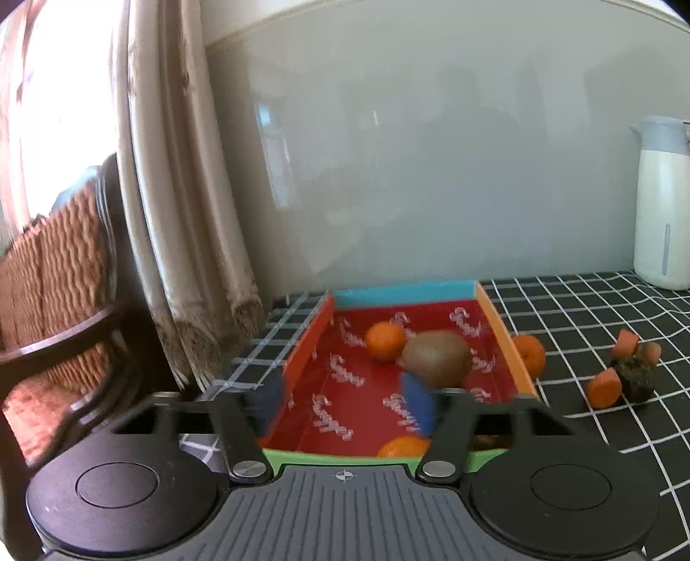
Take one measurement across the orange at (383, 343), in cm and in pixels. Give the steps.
Physical span ≈ 3.8 cm
Edges: (376, 358), (393, 324)
Span in pixels = sqrt((393 - 376)^2 + (358 - 324)^2) = 38 px
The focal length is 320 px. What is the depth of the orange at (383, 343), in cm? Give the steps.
Distance from the camera = focal length * physical span / span in pixels = 320 * 3.8 / 38 = 32.0 cm
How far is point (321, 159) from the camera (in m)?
0.523
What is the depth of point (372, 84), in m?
0.451
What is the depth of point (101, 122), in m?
0.638
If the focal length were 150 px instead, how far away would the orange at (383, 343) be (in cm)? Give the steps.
Distance from the camera = focal length * physical span / span in pixels = 150 * 3.8 / 38 = 15.0 cm
